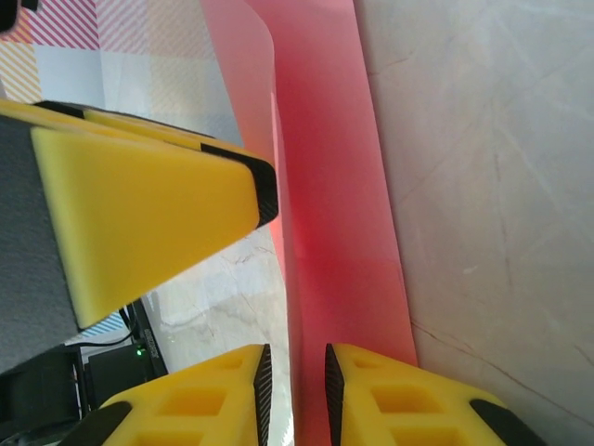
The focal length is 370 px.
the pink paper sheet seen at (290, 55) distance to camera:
10.0 centimetres.
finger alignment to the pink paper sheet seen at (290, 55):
Left: 0.2 centimetres; up: 7.0 centimetres.
